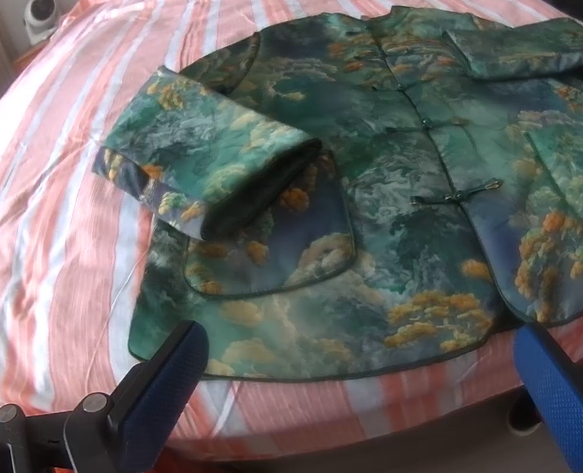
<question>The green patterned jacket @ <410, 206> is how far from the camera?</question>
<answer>That's 29.3 centimetres.</answer>
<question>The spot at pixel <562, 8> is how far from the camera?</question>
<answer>That's 129.5 centimetres.</answer>
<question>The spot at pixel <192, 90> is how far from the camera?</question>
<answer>That's 41.0 centimetres.</answer>
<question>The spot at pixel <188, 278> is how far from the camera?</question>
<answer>That's 28.0 centimetres.</answer>
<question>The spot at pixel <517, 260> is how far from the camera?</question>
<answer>That's 24.2 centimetres.</answer>
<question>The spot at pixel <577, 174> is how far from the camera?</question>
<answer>That's 27.1 centimetres.</answer>
